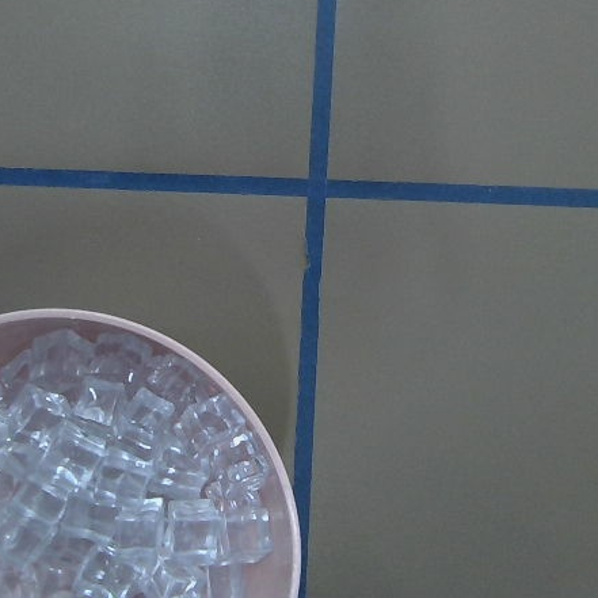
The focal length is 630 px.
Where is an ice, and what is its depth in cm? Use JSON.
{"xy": [195, 522], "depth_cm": 29.0}
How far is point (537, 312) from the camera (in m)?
0.343
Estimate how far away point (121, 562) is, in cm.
29.7
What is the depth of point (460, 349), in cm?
34.5
